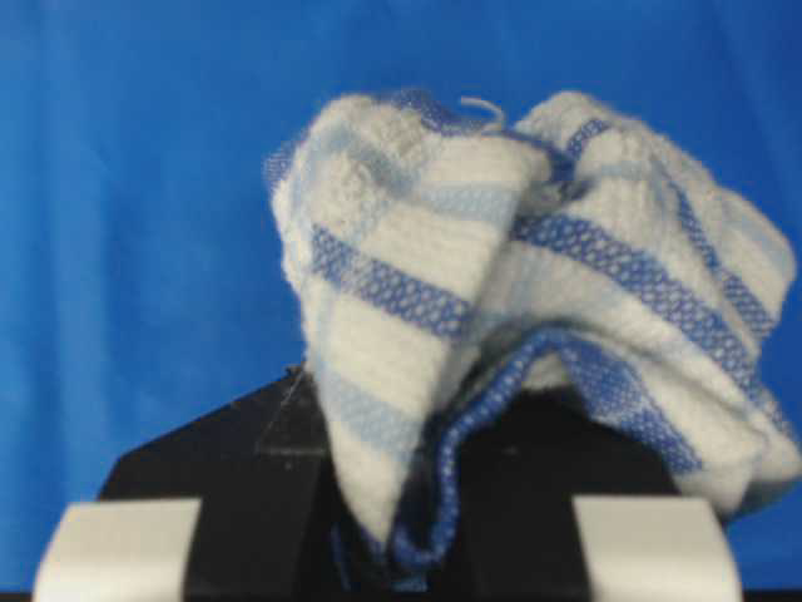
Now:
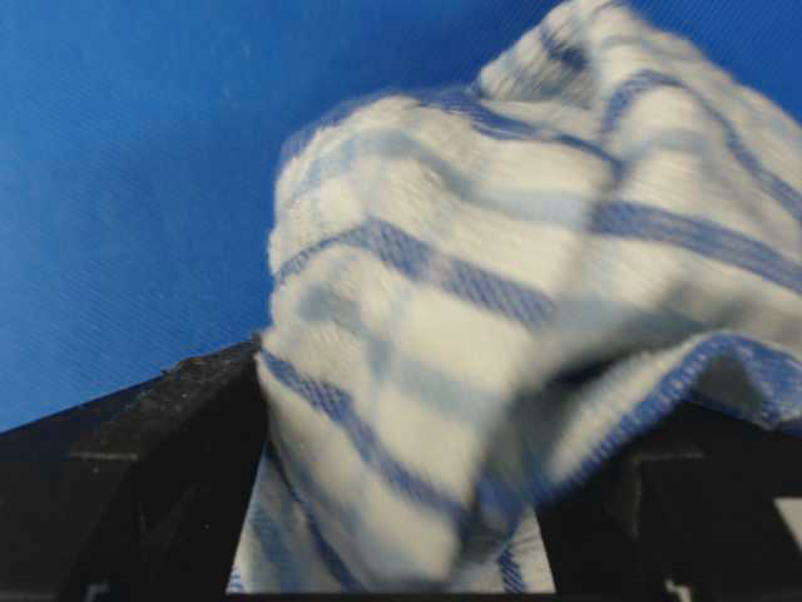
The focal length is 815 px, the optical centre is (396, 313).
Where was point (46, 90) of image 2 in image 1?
[247, 218]
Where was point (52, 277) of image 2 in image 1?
[238, 341]
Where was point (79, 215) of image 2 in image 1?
[261, 300]
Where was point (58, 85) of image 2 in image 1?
[255, 216]
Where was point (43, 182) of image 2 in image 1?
[238, 277]
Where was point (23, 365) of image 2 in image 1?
[211, 399]
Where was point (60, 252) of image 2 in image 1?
[245, 324]
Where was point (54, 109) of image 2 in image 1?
[251, 231]
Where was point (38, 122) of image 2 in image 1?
[239, 238]
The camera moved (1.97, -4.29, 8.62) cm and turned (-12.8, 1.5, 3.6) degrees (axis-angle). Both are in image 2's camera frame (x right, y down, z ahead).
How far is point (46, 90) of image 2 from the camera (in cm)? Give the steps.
Match in image 1: (247, 218)
Lens distortion: small
Without the rotation = (247, 218) rotated by (12.8, -1.5, -3.6) degrees = (204, 35)
Parallax in x = 204 − 46 = 158 px
Pixels from centre = 204 − 396 = -192 px
Depth = (focal length × move right − pixels from centre × move ahead) ÷ parallax = (815 × 1.97 − (-192) × 8.62) ÷ 158 = (1605.55 − (-1655.04)) ÷ 158 = 3260.59 ÷ 158 = 20.6 cm
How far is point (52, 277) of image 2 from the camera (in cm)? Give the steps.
Match in image 1: (238, 341)
Lens distortion: small
Without the rotation = (238, 341) rotated by (12.8, -1.5, -3.6) degrees = (209, 168)
Parallax in x = 209 − 52 = 157 px
Pixels from centre = 209 − 396 = -187 px
Depth = (focal length × move right − pixels from centre × move ahead) ÷ parallax = (815 × 1.97 − (-187) × 8.62) ÷ 157 = (1605.55 − (-1611.94)) ÷ 157 = 3217.49 ÷ 157 = 20.5 cm
